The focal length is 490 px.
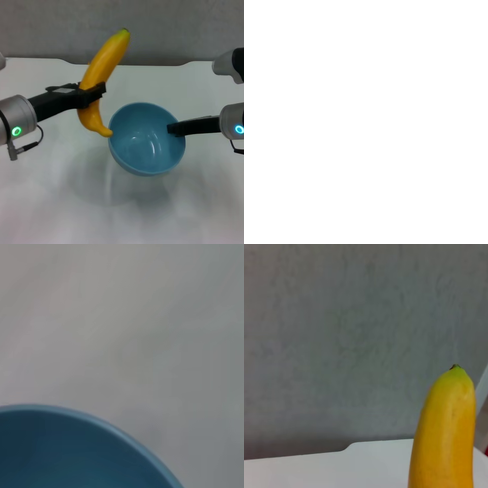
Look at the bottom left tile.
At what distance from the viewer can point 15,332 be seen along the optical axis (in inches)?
18.16

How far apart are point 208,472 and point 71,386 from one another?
0.437 ft

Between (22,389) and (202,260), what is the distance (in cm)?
20.3

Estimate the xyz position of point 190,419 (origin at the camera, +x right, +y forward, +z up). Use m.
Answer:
(0.048, 0.352, -0.037)

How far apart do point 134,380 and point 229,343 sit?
79 mm

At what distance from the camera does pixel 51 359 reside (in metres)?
0.425

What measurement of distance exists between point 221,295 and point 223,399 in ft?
0.353

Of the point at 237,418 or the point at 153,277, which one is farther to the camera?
the point at 153,277

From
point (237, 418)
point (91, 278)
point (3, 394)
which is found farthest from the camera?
point (91, 278)

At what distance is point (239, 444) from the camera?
1.082 ft

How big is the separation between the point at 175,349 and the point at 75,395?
89 mm

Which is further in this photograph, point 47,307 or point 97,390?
point 47,307

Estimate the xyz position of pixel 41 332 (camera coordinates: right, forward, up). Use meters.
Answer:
(-0.075, 0.451, 0.032)

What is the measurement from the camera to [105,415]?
1.223 feet

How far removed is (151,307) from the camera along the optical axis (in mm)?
434

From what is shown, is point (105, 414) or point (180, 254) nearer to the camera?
point (105, 414)

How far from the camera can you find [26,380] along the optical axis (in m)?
0.417

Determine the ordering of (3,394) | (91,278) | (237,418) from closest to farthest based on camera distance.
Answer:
(237,418), (3,394), (91,278)

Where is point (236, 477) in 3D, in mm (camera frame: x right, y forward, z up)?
(71, 316, -70)

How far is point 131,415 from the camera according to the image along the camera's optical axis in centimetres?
36.6

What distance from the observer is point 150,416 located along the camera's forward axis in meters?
0.361

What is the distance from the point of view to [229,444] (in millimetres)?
332

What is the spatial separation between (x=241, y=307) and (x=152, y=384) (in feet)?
0.331
